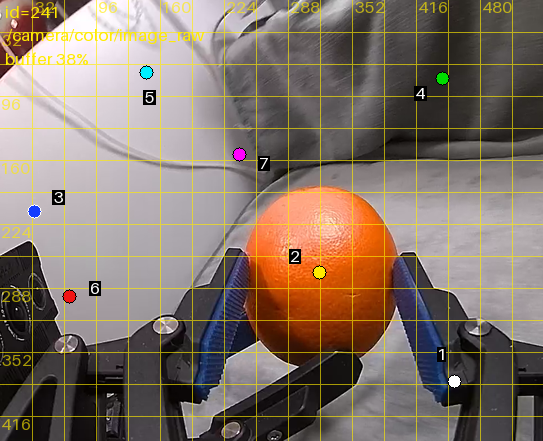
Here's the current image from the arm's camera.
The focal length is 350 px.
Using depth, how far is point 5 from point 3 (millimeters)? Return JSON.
{"result_mm": 240}
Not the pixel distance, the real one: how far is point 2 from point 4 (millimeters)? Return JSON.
{"result_mm": 230}
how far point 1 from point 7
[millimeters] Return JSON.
{"result_mm": 486}
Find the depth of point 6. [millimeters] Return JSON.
{"result_mm": 393}
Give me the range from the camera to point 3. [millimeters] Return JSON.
{"result_mm": 361}
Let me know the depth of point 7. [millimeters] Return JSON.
{"result_mm": 521}
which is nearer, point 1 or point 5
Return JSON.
{"result": "point 1"}
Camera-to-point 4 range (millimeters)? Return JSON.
{"result_mm": 250}
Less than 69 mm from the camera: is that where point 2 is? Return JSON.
{"result": false}
